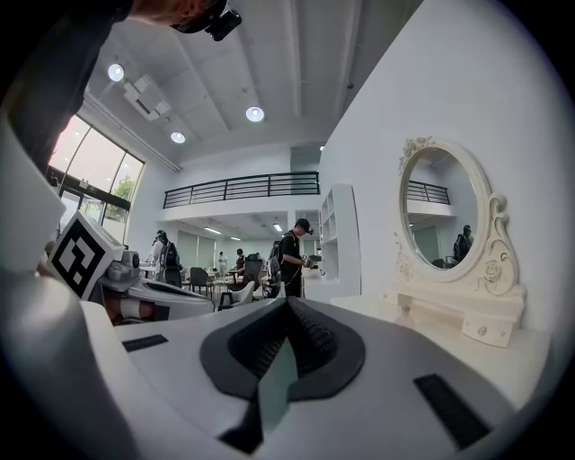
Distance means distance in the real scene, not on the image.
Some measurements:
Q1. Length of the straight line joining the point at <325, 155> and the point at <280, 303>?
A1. ~326.3 cm

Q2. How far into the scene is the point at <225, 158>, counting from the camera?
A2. Roughly 429.4 cm.

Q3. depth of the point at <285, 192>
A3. Close to 385.1 cm.

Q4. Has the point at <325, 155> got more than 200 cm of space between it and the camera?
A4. yes

